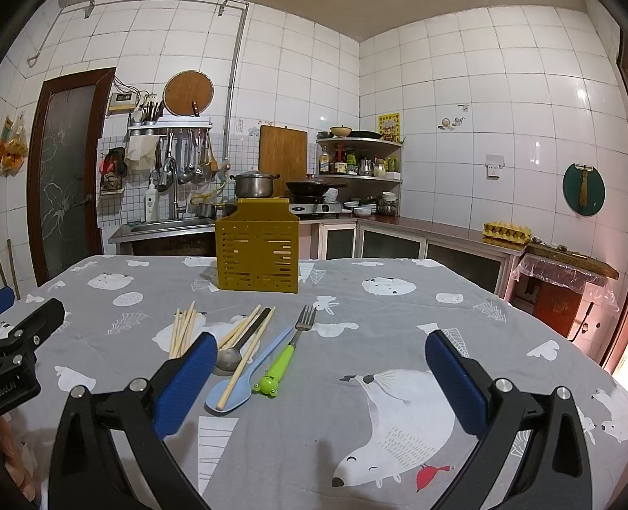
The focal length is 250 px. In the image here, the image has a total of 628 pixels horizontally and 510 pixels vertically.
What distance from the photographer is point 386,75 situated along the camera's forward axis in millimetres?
1906

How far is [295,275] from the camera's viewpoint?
45.0 cm

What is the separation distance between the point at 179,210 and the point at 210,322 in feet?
4.48

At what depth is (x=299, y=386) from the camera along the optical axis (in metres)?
0.22

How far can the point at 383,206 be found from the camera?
6.742 feet

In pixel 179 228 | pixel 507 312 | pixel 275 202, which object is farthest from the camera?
pixel 179 228

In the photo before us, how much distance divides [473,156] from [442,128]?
348 mm

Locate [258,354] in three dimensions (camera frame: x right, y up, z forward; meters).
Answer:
(-0.064, -0.114, 0.270)

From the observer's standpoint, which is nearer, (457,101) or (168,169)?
(168,169)

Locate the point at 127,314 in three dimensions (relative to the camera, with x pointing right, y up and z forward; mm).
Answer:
(-298, -93, 311)

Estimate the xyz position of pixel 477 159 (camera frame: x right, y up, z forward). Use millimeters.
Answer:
(1175, 696, 1442)

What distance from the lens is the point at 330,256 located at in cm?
166.7

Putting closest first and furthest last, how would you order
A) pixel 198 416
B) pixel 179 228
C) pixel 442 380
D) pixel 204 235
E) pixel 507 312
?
pixel 442 380
pixel 198 416
pixel 507 312
pixel 179 228
pixel 204 235

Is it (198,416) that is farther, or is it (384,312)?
(384,312)

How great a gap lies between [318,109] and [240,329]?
2.20 m

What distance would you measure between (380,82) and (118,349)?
2.67 meters

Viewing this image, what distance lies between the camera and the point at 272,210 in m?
0.49

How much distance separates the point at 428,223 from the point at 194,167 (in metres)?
1.67

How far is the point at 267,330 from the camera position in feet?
1.05

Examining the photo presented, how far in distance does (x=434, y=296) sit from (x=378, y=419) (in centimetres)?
32.4

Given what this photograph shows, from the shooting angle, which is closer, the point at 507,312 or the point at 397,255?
the point at 507,312

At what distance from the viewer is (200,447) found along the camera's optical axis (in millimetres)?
137

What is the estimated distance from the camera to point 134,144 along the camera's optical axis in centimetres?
110.4
